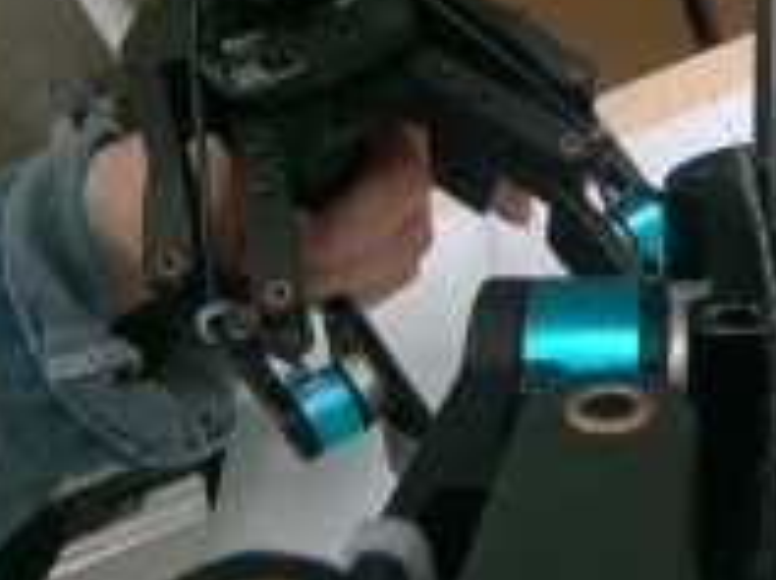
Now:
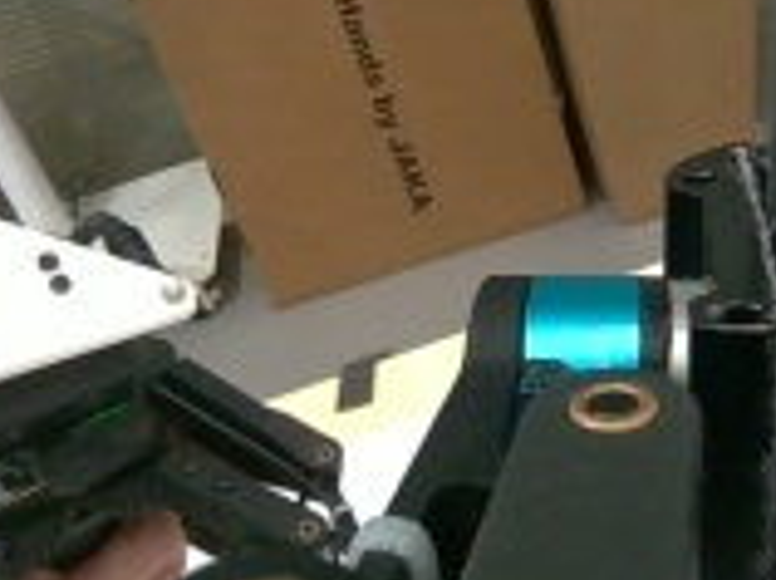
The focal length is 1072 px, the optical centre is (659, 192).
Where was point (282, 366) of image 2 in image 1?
hidden
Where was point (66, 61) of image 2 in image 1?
out of view
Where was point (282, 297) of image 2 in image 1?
hidden
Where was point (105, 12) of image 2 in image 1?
out of view
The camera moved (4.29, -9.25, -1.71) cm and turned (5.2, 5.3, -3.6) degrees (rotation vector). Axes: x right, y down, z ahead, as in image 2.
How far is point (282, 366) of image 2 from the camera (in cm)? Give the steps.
Same point in image 1: hidden, so can't triangulate
Depth by eye ≈ 187.4 cm
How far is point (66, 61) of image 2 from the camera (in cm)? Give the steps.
Same point in image 1: out of view, so can't triangulate
Depth by eye ≈ 254.7 cm
